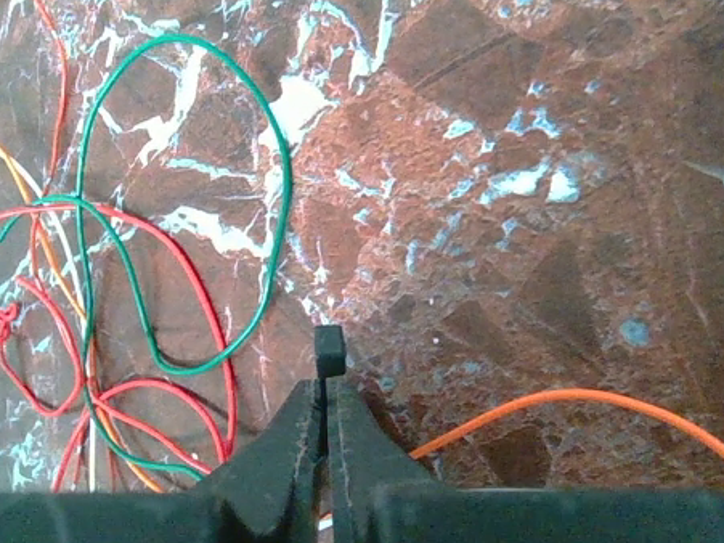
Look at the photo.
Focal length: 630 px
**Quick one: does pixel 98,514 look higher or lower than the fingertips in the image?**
lower

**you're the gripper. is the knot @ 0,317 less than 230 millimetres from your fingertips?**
yes

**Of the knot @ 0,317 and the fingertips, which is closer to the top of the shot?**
the knot @ 0,317

